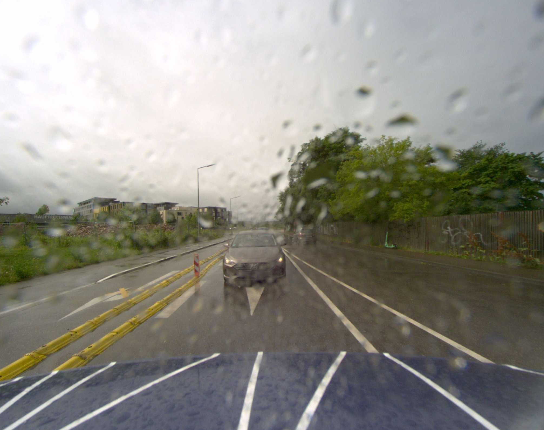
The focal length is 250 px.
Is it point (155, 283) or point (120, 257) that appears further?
point (120, 257)

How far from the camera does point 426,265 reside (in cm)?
1099

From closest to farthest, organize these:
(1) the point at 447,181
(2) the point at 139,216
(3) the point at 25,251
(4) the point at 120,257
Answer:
1. (4) the point at 120,257
2. (3) the point at 25,251
3. (1) the point at 447,181
4. (2) the point at 139,216

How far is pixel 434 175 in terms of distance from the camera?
57.8 feet

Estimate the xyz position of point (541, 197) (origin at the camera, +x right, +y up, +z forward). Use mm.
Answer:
(50159, 3128, 48523)

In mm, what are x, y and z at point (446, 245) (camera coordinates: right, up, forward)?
(8991, -1585, 13076)

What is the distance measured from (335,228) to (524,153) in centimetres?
4684

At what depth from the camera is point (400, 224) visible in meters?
16.8

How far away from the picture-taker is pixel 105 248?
1530 cm

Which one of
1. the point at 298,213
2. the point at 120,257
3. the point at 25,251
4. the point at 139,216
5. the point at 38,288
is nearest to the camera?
the point at 38,288

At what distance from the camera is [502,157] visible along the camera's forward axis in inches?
1986

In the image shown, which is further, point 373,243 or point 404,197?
point 373,243

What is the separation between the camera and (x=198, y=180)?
2759 centimetres

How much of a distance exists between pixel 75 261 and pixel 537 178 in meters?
70.1

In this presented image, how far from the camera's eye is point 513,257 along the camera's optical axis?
345 inches

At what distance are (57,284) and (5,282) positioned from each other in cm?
119

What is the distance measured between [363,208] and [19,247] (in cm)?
2635

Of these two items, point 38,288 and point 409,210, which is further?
point 409,210

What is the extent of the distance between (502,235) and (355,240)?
43.3 ft

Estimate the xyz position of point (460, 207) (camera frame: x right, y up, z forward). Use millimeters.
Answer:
(34254, 1288, 46689)

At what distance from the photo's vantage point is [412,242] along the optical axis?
51.4 feet

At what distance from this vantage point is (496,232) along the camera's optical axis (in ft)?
34.8

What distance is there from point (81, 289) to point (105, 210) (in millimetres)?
74670
